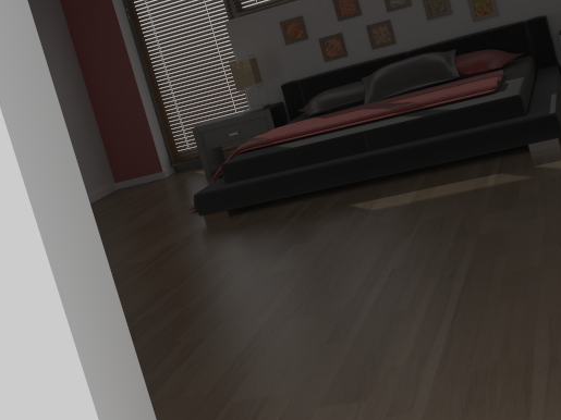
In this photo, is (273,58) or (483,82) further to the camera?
(273,58)

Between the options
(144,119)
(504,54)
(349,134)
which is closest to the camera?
(349,134)

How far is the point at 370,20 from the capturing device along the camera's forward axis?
7.76 metres

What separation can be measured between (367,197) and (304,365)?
2.39 m

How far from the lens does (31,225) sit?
5.72ft

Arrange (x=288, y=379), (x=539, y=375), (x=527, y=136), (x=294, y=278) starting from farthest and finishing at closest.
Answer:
1. (x=527, y=136)
2. (x=294, y=278)
3. (x=288, y=379)
4. (x=539, y=375)

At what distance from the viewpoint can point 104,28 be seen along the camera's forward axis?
8.53 meters

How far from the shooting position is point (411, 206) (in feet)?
15.8

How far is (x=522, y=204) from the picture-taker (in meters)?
4.24

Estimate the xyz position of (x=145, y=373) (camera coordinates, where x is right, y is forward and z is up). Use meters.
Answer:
(-0.47, 3.37, -0.57)

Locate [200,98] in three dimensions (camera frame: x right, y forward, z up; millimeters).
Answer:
(-716, 8646, 1006)

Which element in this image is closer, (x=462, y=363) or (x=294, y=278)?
(x=462, y=363)

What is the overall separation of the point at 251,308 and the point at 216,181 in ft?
8.17

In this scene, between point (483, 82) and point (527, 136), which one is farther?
point (483, 82)

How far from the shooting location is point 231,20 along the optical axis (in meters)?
8.08

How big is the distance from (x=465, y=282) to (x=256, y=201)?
8.34 feet

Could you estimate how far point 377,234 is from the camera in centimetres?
442

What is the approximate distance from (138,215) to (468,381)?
15.3ft

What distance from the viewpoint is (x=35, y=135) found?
1789 millimetres

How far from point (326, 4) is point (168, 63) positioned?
1.65m

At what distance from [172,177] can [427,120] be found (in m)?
3.57

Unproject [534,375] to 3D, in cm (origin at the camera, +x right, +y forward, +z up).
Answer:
(64, 249, -42)

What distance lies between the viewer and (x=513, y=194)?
4459 mm
